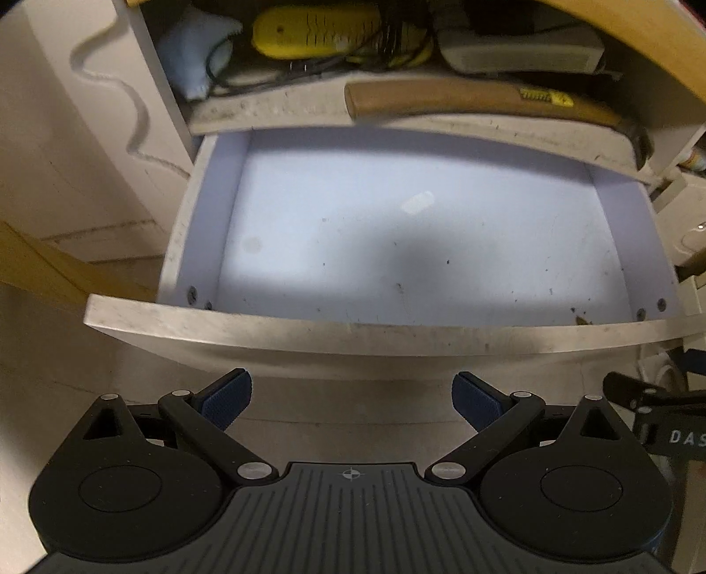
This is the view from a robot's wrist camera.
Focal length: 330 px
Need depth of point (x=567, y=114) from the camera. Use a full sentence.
The range from the camera to point (x=567, y=114) is 197 mm.
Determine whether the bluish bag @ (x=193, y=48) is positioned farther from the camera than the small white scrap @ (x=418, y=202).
no
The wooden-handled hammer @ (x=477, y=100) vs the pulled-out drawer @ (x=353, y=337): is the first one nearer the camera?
no
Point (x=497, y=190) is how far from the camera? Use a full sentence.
Point (x=497, y=190) appears at a camera distance of 275 mm.
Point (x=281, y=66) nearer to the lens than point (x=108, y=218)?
yes
